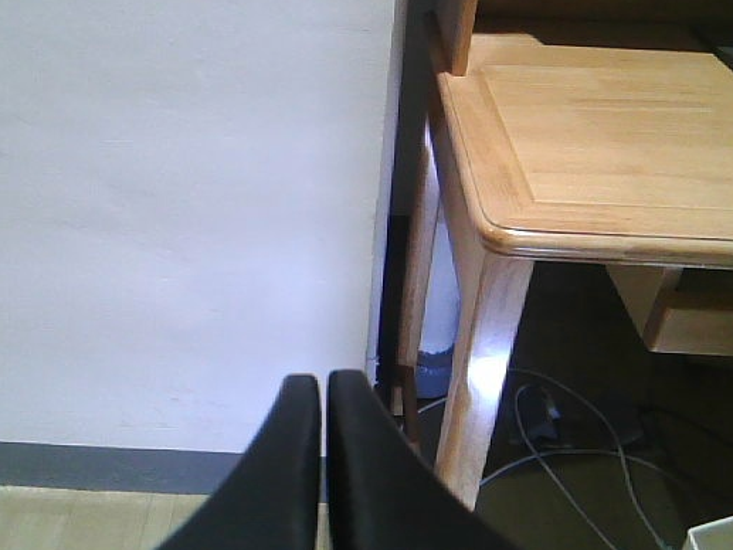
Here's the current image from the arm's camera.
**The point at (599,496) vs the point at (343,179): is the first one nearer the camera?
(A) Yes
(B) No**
B

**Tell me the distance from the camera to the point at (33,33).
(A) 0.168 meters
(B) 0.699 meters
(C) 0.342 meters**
B

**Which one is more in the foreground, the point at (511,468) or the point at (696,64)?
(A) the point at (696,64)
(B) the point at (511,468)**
A

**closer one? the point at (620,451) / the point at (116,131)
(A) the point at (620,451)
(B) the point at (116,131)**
B

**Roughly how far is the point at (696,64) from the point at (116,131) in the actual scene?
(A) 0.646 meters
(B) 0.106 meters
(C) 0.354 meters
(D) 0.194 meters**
A

